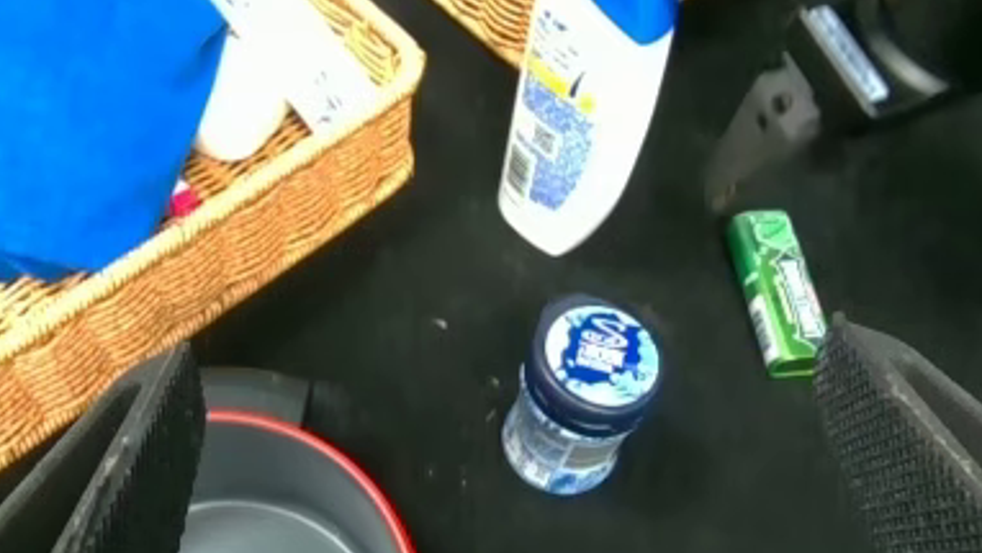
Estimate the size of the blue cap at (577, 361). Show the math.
True span ~ 4.3 cm
Endpoints: (533, 347), (653, 387)
Span in the image = sqrt((653 - 533)**2 + (387 - 347)**2) = 126 px
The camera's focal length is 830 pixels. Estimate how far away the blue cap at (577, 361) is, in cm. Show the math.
Distance = focal length * true span / span in the image = 830 * 4.3 / 126 = 28.3 cm
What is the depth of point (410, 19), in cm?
47.2
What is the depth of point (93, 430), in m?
0.10
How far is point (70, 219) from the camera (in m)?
0.35
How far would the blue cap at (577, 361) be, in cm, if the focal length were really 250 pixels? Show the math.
Distance = focal length * true span / span in the image = 250 * 4.3 / 126 = 8.5 cm
